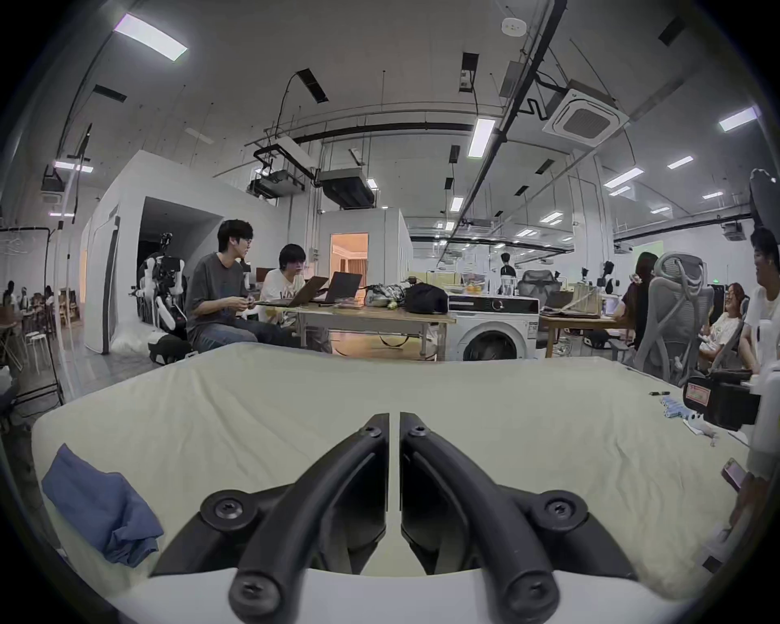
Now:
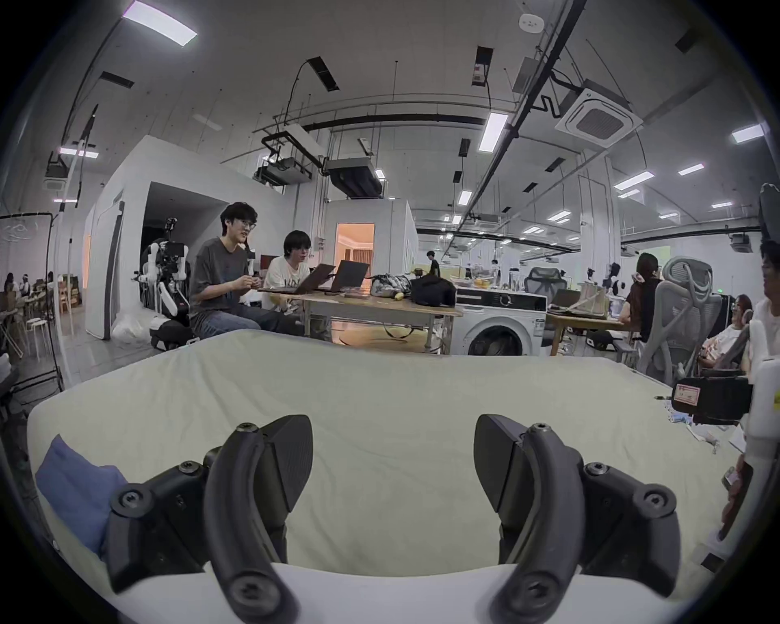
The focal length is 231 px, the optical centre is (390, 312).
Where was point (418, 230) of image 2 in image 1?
[412, 238]
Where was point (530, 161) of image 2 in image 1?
[520, 164]
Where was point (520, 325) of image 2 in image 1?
[513, 328]
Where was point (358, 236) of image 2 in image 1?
[352, 246]
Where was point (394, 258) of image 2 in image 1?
[389, 266]
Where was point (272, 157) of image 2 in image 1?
[264, 170]
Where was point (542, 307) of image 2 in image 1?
[535, 310]
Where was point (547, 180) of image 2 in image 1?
[538, 182]
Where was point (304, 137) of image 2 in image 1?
[296, 149]
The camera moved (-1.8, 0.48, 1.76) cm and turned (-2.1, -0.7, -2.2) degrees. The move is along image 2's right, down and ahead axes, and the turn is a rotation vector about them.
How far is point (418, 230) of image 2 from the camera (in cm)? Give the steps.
Match in image 1: (412, 238)
Lens distortion: small
Without the rotation = (412, 238) rotated by (2.1, 0.7, 2.2) degrees = (418, 229)
Disparity in y = 229 − 230 = -1 px, too small to triangulate
Depth ≈ 793.3 cm
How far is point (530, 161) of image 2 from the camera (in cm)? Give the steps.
Match in image 1: (520, 164)
Lens distortion: too large to triangulate
Depth ≈ 541.2 cm
